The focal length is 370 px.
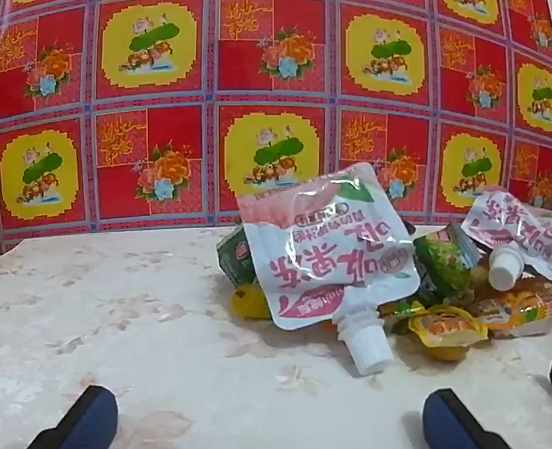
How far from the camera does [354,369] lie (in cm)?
13.9

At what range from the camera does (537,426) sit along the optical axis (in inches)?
3.61

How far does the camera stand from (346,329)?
141 mm

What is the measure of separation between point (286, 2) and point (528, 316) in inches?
16.66

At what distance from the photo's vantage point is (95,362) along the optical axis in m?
0.14

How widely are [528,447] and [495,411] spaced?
0.072ft

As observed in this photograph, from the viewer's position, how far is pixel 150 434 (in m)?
0.10

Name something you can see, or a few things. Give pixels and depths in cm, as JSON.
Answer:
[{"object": "round table", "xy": [175, 332], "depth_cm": 16.7}, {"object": "glossy red sheet", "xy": [271, 55], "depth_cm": 41.4}]

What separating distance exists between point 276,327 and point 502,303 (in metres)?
0.12

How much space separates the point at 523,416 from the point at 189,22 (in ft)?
1.53

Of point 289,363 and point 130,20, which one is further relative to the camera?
point 130,20

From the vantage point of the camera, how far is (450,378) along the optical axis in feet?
0.42

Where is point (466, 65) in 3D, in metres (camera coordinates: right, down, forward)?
(0.272, -0.241, 0.451)

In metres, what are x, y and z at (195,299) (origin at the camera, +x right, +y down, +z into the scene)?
(-0.047, 0.043, 0.209)

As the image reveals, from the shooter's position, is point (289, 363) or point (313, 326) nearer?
point (289, 363)

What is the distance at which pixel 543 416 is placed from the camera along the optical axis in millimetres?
96

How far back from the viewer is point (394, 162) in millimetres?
466

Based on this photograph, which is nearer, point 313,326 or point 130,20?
point 313,326
